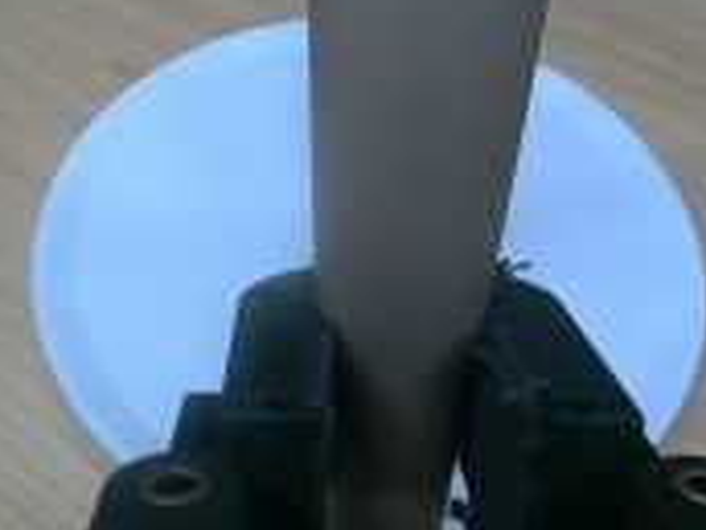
Operator: Could you tell me how far apart the spot at pixel (667,125) and the spot at pixel (145,412) really are in cm? A rough figure will do. Digits only.
Robot: 22
Operator: Tell me if the spatula near (433,80) is nearer to the camera than 3cm. Yes or no?
Robot: no
Operator: Tell me the depth offset from the spot at pixel (621,478) to the spot at pixel (667,125). Report lengths in cm. A rough figure will do. Digits only.
Robot: 26
